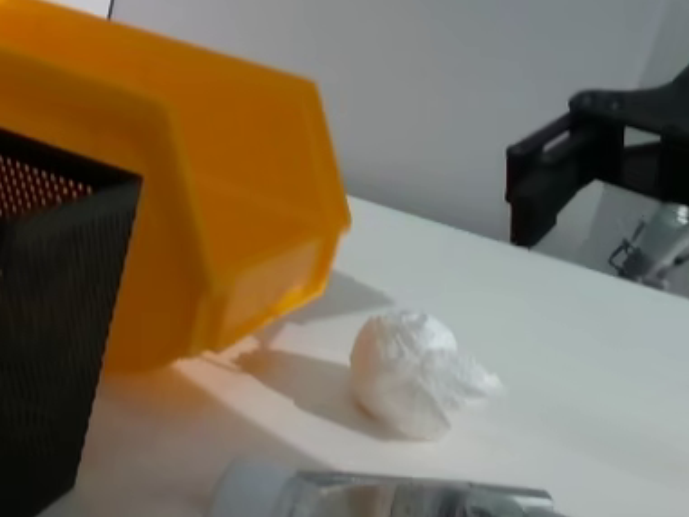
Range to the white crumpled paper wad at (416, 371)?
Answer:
Around 43.8 cm
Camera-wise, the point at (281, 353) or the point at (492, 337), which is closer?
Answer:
The point at (281, 353)
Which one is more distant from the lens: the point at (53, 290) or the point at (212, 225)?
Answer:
The point at (212, 225)
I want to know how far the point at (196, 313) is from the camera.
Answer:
Around 39.1 cm
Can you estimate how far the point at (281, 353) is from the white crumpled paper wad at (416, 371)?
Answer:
Around 8.5 cm
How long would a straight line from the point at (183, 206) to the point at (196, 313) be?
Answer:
Around 3.9 cm
